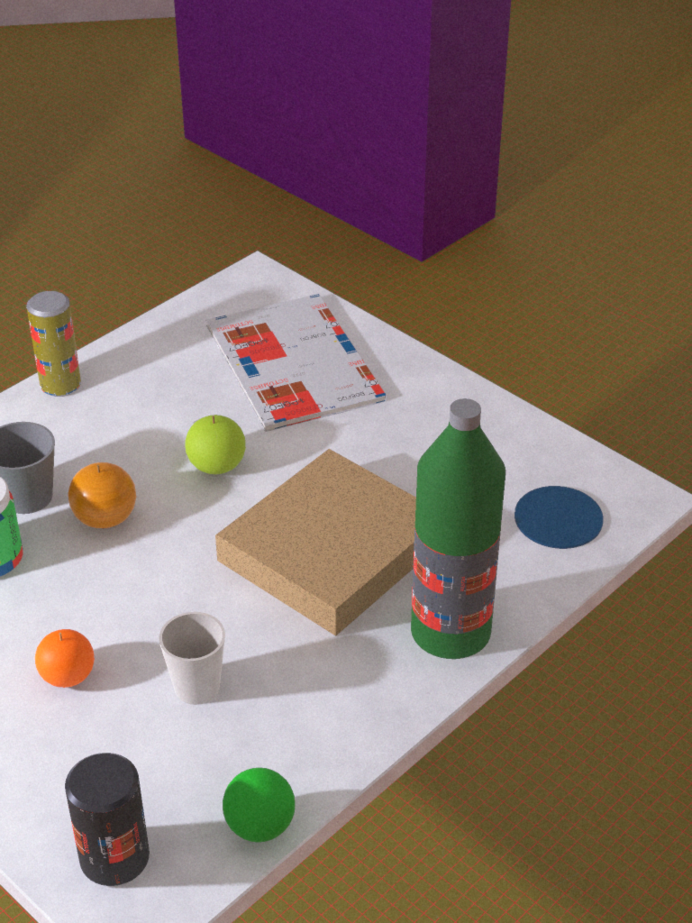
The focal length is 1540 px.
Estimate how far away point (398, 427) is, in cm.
193.9
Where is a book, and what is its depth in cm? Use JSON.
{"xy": [295, 362], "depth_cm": 202.3}
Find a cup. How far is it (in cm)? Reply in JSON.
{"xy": [193, 644], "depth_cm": 161.3}
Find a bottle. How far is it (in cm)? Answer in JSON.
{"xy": [457, 537], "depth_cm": 153.0}
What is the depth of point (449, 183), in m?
3.311
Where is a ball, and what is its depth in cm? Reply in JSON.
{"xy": [259, 804], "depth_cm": 143.2}
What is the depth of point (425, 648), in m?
1.655
